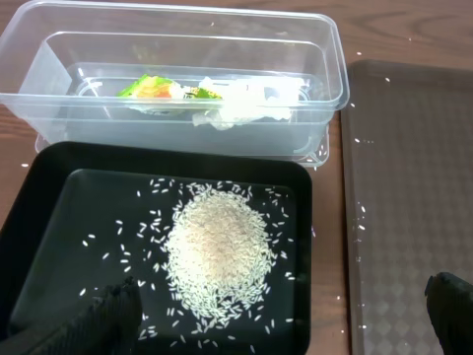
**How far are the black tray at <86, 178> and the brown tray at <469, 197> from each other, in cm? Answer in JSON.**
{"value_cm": 43.6}

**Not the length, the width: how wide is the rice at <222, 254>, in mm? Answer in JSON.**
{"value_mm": 104}

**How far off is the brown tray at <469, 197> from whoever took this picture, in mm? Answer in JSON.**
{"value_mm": 378}

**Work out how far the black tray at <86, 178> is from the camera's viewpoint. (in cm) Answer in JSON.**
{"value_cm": 34.4}

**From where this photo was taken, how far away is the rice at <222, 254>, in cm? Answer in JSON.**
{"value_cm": 31.4}

